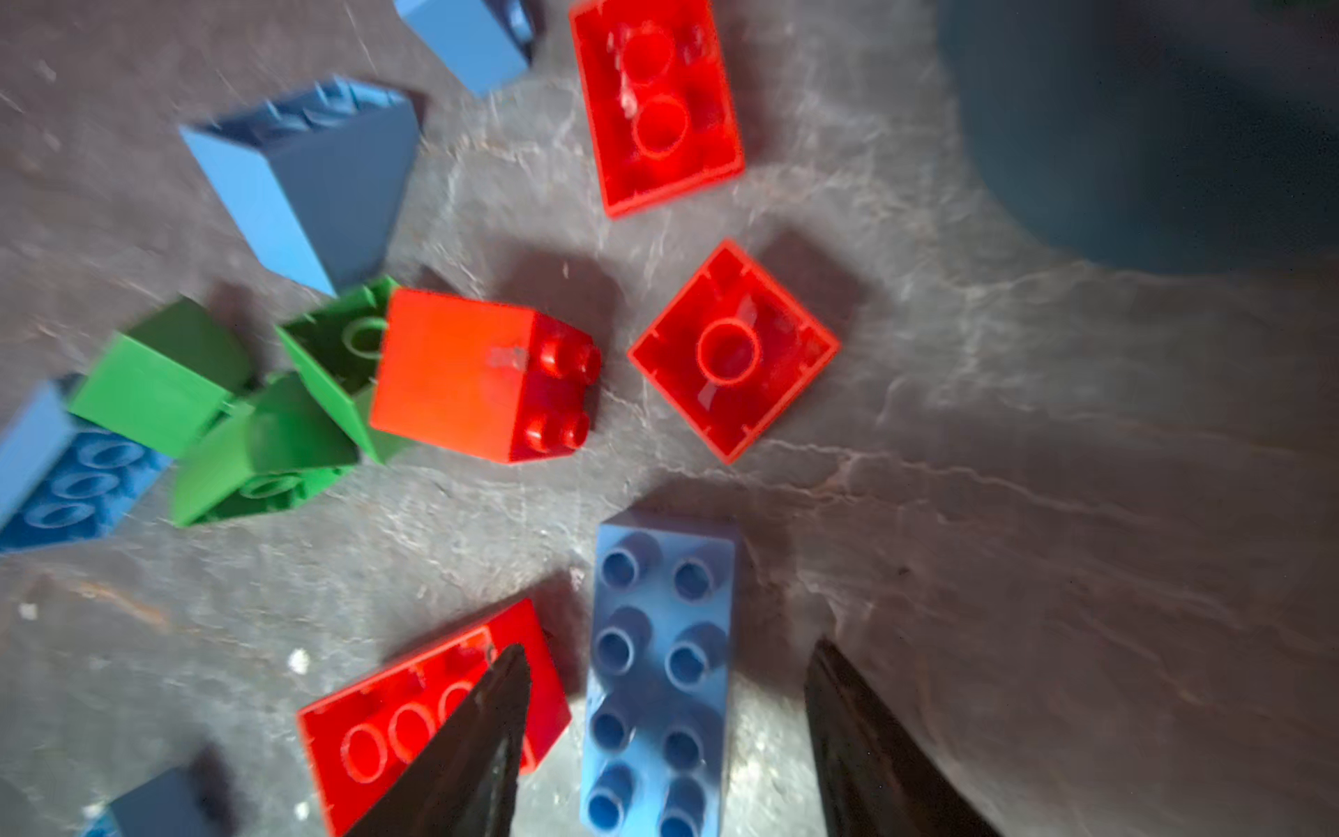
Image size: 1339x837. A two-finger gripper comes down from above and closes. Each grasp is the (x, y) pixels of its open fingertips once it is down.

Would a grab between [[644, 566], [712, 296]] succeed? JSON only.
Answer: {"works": false, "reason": "misses"}

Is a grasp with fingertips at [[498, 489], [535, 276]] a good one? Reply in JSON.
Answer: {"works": true}

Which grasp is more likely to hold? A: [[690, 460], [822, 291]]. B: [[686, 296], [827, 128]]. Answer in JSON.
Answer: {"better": "A", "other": "finger_hits_object"}

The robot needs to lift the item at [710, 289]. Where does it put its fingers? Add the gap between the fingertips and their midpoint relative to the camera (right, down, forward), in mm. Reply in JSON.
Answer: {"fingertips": [[660, 285], [822, 448]], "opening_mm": 54, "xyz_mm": [18, -10, 114]}

